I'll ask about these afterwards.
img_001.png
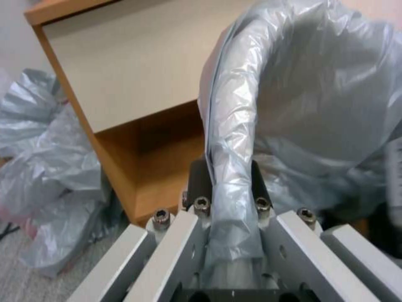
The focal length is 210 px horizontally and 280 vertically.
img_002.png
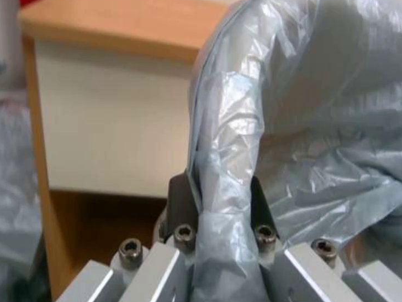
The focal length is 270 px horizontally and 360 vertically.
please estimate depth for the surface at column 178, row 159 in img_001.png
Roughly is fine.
0.61 m
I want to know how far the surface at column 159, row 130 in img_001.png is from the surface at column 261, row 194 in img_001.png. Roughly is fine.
0.63 m
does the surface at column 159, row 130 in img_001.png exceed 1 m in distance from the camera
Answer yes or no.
no
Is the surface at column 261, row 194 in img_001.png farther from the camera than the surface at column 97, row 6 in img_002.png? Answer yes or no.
no
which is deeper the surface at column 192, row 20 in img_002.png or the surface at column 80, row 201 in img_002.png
the surface at column 80, row 201 in img_002.png
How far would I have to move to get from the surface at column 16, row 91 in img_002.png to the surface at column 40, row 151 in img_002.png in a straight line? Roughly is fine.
0.64 m
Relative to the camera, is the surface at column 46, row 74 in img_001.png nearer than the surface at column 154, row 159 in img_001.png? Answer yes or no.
no
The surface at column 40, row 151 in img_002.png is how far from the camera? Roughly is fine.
0.32 m
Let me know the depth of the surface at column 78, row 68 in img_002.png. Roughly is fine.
0.28 m
